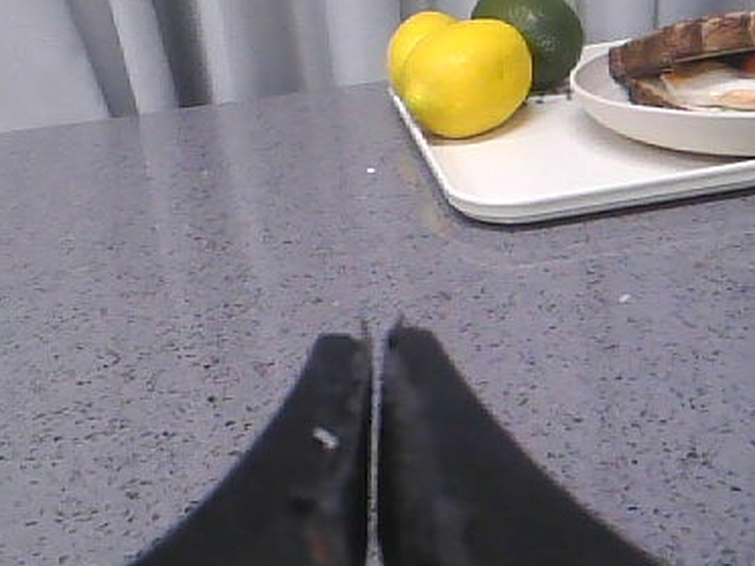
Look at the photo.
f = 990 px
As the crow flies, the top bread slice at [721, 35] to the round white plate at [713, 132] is 5.9 cm.
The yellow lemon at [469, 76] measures 7.2 cm across.
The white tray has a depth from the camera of 49.4 cm.
